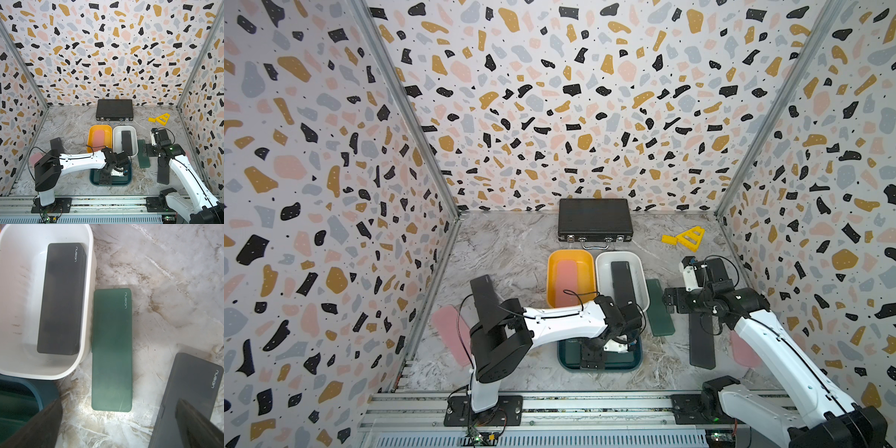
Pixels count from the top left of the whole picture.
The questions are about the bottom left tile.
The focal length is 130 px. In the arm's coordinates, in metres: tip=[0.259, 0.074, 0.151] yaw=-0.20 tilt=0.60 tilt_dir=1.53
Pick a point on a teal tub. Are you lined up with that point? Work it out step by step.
Teal tub: pixel (26, 382)
Where the gripper would land, going straight down: (127, 377)
Error right in the picture ≈ -0.145 m
Error up in the picture ≈ -0.003 m
Picture right, in the arm's axes = (cos(yaw), sin(yaw)) = (cos(-0.20), sin(-0.20)) = (0.980, -0.199)
Picture up, in the arm's axes = (-sin(yaw), cos(yaw)) = (0.199, 0.980)
Move = error right * picture right + error up * picture up = -0.145 * (0.980, -0.199) + (-0.003) * (0.199, 0.980) = (-0.143, 0.026) m
New position = tip + move = (0.259, 0.074) + (-0.143, 0.026) = (0.116, 0.100) m
Distance to move = sqrt((-0.143)^2 + 0.026^2) = 0.145 m
Lined up (within 0.02 m)? 0.145 >= 0.02, so no
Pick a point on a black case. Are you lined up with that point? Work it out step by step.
Black case: pixel (62, 298)
Where the gripper would land, going straight down: (127, 377)
Error right in the picture ≈ -0.119 m
Error up in the picture ≈ 0.129 m
Picture right, in the arm's axes = (cos(yaw), sin(yaw)) = (cos(-0.20), sin(-0.20)) = (0.980, -0.199)
Picture up, in the arm's axes = (-sin(yaw), cos(yaw)) = (0.199, 0.980)
Move = error right * picture right + error up * picture up = -0.119 * (0.980, -0.199) + 0.129 * (0.199, 0.980) = (-0.091, 0.150) m
New position = tip + move = (0.259, 0.074) + (-0.091, 0.150) = (0.168, 0.224) m
Distance to move = sqrt((-0.091)^2 + 0.150^2) = 0.175 m
Lined up (within 0.02 m)? 0.175 >= 0.02, so no
